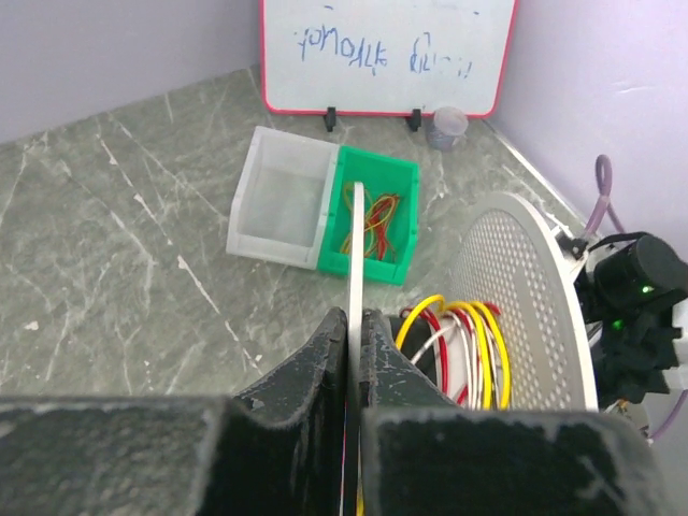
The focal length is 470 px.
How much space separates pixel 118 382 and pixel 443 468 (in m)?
0.595

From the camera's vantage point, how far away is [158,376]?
55.9 cm

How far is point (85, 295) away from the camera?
1.934ft

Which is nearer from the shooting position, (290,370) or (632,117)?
(290,370)

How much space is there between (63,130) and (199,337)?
375 mm

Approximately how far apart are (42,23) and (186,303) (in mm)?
382

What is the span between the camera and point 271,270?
650 millimetres

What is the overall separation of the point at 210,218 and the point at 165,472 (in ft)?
2.184

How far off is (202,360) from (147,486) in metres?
0.577

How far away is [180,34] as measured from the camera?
27.81 inches

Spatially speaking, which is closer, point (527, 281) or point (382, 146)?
point (527, 281)

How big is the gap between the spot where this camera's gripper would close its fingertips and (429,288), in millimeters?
548

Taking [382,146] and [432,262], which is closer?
[432,262]

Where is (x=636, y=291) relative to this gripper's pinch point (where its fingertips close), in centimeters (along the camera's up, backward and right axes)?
(-1.5, -28.0, 28.0)

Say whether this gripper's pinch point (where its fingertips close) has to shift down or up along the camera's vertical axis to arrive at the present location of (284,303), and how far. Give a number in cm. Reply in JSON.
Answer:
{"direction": "down", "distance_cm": 4.3}

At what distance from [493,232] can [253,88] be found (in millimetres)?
701

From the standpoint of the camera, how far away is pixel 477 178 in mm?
805

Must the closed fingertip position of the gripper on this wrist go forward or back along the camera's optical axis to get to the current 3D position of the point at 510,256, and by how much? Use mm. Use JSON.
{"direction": "forward", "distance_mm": 30}

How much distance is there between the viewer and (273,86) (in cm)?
74.0

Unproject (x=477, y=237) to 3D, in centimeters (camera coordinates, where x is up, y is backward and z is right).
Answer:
(1.0, -21.9, 6.5)

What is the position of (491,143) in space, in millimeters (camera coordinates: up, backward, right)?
(215, -857, 280)

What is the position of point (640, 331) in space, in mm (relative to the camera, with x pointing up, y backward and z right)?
(-78, -468, 315)

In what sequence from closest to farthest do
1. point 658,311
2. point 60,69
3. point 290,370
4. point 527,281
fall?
point 290,370 < point 527,281 < point 658,311 < point 60,69

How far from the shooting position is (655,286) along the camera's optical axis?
0.415m

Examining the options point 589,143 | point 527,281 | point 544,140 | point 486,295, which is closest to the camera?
point 527,281

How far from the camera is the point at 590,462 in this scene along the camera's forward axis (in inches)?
1.20

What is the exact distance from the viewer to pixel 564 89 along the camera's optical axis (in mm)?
777
